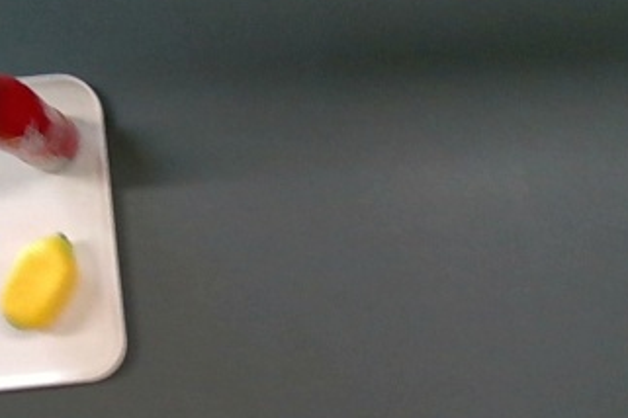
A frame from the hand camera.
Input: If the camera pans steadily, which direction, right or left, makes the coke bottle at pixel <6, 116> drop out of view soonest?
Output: right
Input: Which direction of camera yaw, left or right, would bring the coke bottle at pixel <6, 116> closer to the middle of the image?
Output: left
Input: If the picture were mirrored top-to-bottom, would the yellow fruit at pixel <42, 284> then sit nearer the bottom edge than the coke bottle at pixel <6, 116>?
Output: no
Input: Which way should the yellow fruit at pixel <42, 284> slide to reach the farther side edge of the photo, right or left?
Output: right
